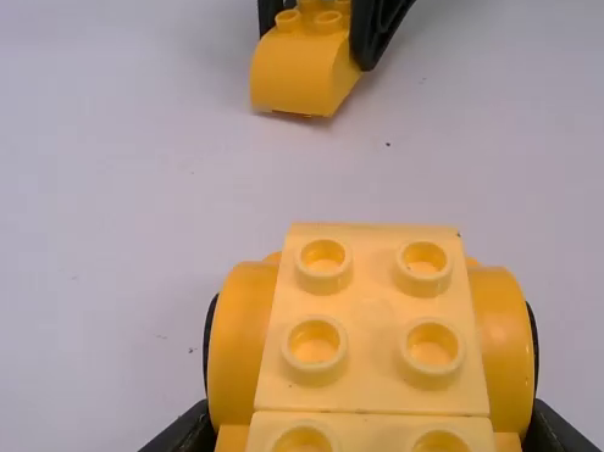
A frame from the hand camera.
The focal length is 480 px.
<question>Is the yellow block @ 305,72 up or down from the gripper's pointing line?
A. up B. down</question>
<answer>A.</answer>
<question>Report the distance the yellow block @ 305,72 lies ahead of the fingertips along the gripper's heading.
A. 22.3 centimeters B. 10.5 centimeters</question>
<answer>B.</answer>
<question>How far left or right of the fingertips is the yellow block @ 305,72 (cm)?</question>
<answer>Left: 1.9 centimeters.</answer>
